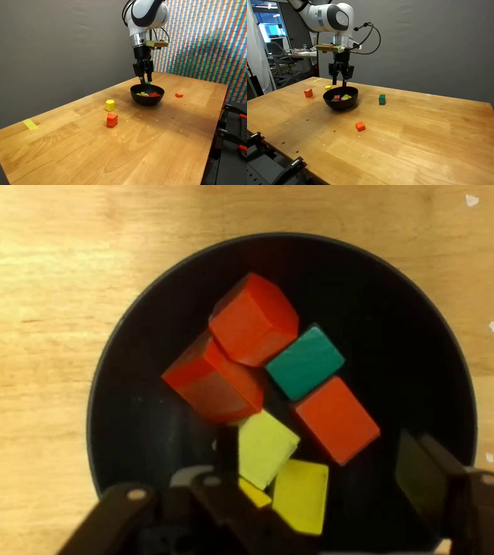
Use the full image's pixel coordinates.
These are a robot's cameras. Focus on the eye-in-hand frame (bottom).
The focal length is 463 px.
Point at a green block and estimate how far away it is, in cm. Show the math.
Pixel: (304, 363)
Endpoints: (289, 345), (321, 383)
Size in the image = √((321 − 289)² + (383 − 345)²) = 50 px
Real size ≈ 2.4 cm
Distance = focal length × real size ÷ size in the image = 463 × 2.4 ÷ 50 = 22.2 cm
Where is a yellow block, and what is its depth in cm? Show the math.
Pixel: (302, 495)
Endpoints: (272, 493), (326, 500)
Size in the image = √((326 − 272)² + (500 − 493)²) = 54 px
Real size ≈ 2.8 cm
Distance = focal length × real size ÷ size in the image = 463 × 2.8 ÷ 54 = 24.0 cm
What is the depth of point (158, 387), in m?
0.229
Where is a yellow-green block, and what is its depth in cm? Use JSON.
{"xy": [266, 449], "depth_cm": 22.6}
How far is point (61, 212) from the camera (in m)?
0.252
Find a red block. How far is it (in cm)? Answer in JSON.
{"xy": [255, 321], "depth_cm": 20.9}
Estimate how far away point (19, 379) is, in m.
0.257
